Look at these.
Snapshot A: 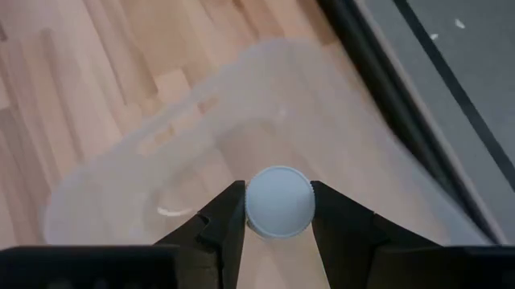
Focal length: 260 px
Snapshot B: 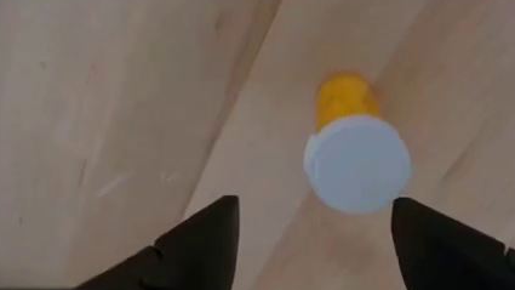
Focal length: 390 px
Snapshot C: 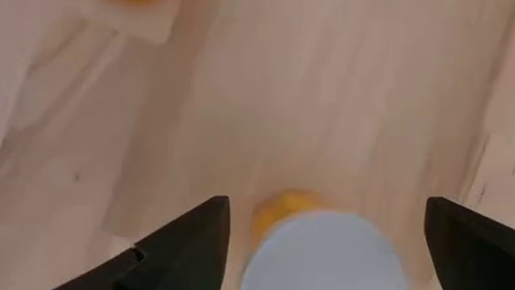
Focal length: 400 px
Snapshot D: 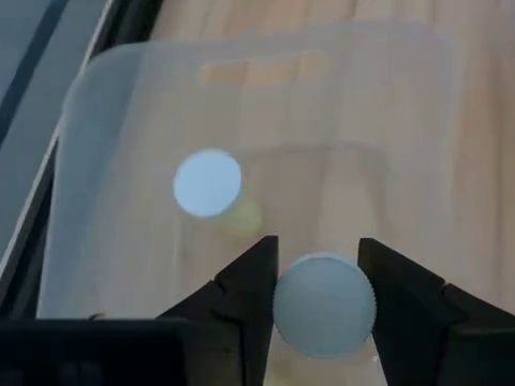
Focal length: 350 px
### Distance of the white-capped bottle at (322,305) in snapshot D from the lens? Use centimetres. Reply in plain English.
About 8.1 centimeters from the camera.

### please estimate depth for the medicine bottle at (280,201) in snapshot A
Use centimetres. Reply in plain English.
9.4 centimeters from the camera.

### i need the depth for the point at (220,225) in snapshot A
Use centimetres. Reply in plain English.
Approximately 6.7 centimeters.

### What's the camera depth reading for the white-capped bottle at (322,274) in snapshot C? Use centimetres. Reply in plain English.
I'd estimate 9.5 centimeters.

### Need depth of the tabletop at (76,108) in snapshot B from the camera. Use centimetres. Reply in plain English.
Somewhere near 18.6 centimeters.

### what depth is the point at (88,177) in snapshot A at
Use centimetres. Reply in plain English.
Depth: 17.9 centimeters.

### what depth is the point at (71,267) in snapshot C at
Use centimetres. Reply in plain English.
Roughly 16.4 centimeters from the viewpoint.

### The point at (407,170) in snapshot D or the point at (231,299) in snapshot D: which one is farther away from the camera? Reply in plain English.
The point at (407,170) in snapshot D, I'd say.

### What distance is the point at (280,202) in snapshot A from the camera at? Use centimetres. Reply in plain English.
That's 9.4 centimeters.

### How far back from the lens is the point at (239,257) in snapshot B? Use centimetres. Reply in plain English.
Around 21.6 centimeters.

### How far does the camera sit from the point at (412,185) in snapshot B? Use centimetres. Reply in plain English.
Around 19.0 centimeters.

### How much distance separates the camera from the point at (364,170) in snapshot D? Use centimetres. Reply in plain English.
Around 17.6 centimeters.

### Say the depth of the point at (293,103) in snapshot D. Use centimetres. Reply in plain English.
The depth is 19.2 centimeters.

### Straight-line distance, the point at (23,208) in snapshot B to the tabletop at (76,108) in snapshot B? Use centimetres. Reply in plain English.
Just about 6.6 centimeters.

